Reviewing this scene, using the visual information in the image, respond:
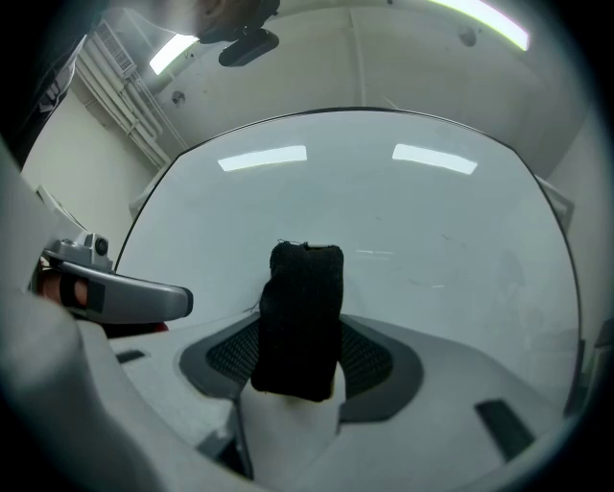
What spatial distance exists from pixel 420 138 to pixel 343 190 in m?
0.212

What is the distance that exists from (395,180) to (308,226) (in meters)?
0.125

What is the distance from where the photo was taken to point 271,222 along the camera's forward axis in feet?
0.523

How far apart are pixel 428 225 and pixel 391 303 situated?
3.53 inches

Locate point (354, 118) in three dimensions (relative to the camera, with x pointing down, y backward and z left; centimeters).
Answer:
(-27.2, -24.7, -10.7)

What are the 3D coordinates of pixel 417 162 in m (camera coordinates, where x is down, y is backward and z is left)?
(-0.117, -0.162, -0.162)

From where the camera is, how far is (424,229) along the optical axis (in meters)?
0.121

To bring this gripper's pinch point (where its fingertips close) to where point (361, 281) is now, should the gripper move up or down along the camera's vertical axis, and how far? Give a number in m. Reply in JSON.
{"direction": "up", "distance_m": 0.023}

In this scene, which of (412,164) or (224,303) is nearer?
(224,303)

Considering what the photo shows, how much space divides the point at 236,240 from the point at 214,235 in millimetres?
39

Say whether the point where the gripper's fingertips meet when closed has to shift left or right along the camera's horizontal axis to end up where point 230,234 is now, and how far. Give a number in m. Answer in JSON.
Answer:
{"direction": "left", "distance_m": 0.082}

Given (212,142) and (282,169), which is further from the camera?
(212,142)

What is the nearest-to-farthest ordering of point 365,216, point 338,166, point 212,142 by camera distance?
point 365,216
point 338,166
point 212,142

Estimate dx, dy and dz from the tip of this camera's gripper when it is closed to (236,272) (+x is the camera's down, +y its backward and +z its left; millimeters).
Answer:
(-24, -34, 64)

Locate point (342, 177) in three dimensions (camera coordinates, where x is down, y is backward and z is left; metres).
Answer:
(-0.084, -0.170, -0.048)

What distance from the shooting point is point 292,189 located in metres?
0.176

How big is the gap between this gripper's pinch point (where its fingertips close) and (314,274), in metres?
0.040

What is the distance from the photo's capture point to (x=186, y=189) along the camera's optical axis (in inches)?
9.66

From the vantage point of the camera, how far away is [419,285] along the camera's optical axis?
102mm

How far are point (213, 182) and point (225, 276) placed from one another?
7.52 inches

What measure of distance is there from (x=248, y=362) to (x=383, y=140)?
0.318 metres

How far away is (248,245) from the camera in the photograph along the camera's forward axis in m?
0.152

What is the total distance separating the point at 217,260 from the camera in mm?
151

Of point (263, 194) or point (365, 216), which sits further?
point (263, 194)

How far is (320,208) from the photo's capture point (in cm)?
15.5

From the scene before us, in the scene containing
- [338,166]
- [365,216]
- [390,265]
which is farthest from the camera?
[338,166]

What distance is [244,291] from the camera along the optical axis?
0.426ft
